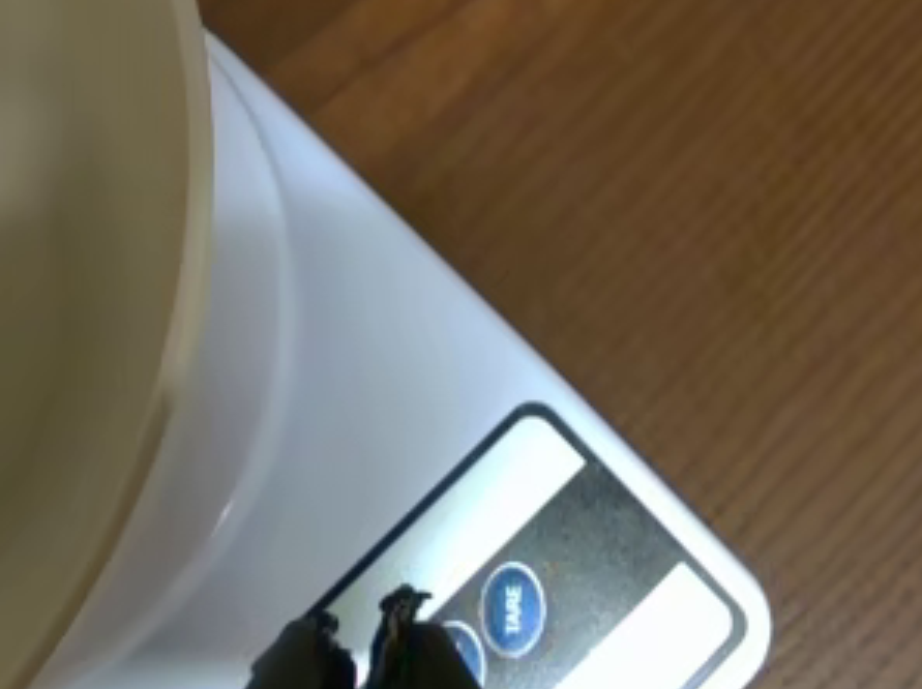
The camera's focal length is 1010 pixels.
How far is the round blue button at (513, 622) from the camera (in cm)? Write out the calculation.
Real size ≈ 1.6 cm
Opposite edges: (513, 563), (513, 656)
Size in the image = 656 − 563 = 93 px
Depth = focal length × real size / size in the image = 1010 × 1.6 / 93 = 17.4 cm
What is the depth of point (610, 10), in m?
0.213
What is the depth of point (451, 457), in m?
0.175
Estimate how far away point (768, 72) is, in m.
0.208
